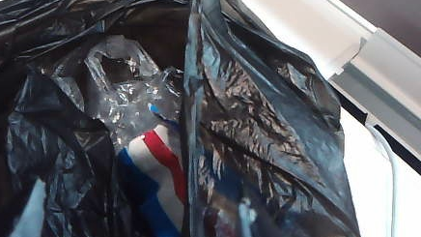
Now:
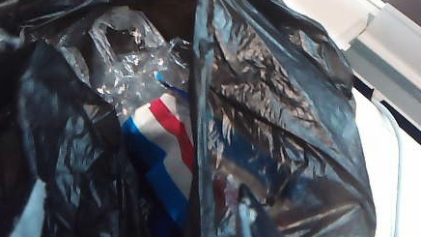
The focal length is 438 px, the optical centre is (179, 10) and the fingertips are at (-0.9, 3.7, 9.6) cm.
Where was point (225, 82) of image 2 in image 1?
[215, 118]
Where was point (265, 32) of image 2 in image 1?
[252, 68]
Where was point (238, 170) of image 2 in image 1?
[229, 204]
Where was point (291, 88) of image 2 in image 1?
[278, 123]
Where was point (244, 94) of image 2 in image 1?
[233, 129]
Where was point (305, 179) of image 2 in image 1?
[293, 213]
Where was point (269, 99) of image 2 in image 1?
[258, 134]
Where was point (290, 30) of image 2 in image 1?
[278, 63]
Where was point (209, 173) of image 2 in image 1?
[199, 210]
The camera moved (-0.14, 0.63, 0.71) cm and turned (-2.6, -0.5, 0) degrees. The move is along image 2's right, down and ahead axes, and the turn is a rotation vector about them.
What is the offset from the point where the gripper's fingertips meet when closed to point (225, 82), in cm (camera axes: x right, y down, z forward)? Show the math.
Same point in image 1: (215, 118)
Lens distortion: small
With the camera's turn undone = (215, 118) rotated by (2.6, 0.5, 0) degrees = (218, 97)
Parallax in y = 97 - 82 = 15 px
Pixels from centre = 97 - 10 = 87 px
Depth = (focal length × move down - pixels from centre × move ahead) / parallax = (438 × 0.63 - 87 × 0.71) / 15 = (275.94 - 61.77) / 15 = 214.17 / 15 = 14.3 cm
Right of the camera = (x - centre x) × depth / focal length = (225 - 179) × 14.3 / 438 = 1.5 cm
Down from the camera = (y - centre y) × depth / focal length = (82 - 10) × 14.3 / 438 = 2.4 cm
Offset = (right, down, depth) - fingertips = (1.5, 2.4, 14.3) - (-0.9, 3.7, 9.6) = (2.4, -1.3, 4.7) cm
Between the fingers? no
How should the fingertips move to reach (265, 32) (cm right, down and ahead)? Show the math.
Same point in image 1: (252, 68)
Lens distortion: small
With the camera's turn undone = (252, 68) rotated by (2.6, 0.5, 0) degrees = (256, 48)
Parallax in y = 48 - 32 = 16 px
Pixels from centre = 48 - 10 = 38 px
Depth = (focal length × move down - pixels from centre × move ahead) / parallax = (438 × 0.63 - 38 × 0.71) / 16 = (275.94 - 26.98) / 16 = 248.96 / 16 = 15.6 cm
Right of the camera = (x - centre x) × depth / focal length = (265 - 179) × 15.6 / 438 = 3.1 cm
Down from the camera = (y - centre y) × depth / focal length = (32 - 10) × 15.6 / 438 = 0.8 cm
Offset = (right, down, depth) - fingertips = (3.1, 0.8, 15.6) - (-0.9, 3.7, 9.6) = (4.0, -2.9, 6.0) cm
Between the fingers? no
